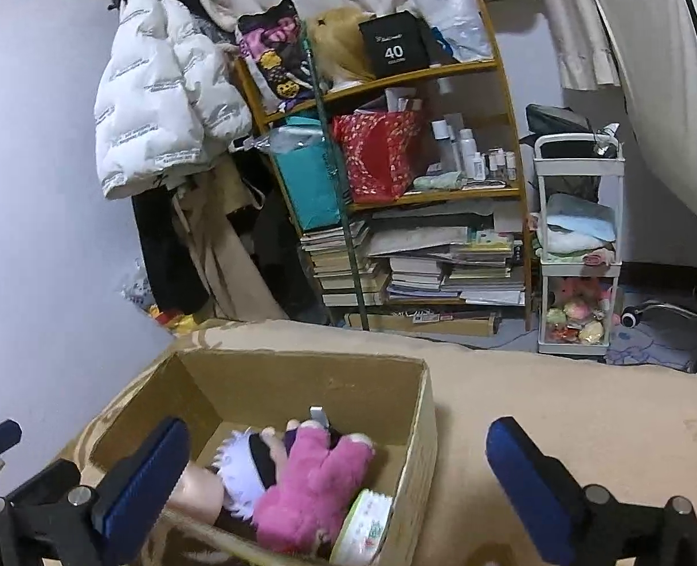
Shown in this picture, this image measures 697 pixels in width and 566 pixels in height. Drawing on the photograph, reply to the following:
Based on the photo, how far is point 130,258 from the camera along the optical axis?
1.133 meters

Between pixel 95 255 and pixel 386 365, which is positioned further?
pixel 95 255

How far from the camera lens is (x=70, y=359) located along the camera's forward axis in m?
0.937

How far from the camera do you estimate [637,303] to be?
0.843 meters

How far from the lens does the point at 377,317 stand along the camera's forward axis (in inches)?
45.32

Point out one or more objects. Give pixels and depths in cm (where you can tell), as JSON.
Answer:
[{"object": "white-haired doll", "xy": [243, 459], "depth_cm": 25.2}, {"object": "green tissue pack", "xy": [363, 528], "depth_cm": 15.9}, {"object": "open cardboard box", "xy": [415, 488]}, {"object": "pink plush", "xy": [309, 496], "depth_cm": 20.4}, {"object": "white cart", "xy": [578, 259], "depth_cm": 64.6}]

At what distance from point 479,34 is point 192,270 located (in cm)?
107.7

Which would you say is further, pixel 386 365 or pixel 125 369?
pixel 125 369

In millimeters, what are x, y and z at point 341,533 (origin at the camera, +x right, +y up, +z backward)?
(-3, -136, -158)

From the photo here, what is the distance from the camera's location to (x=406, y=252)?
3.377ft

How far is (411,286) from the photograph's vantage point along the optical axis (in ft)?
3.484

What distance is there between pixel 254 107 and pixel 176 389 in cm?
87.4

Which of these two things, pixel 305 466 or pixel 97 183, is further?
pixel 97 183

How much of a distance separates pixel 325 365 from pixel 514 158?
2.636 feet

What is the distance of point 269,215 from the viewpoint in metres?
1.176

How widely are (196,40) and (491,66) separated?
0.791 meters

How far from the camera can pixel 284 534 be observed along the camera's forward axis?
0.626 feet

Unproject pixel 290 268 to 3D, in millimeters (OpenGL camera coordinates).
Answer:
(-203, 53, -1240)
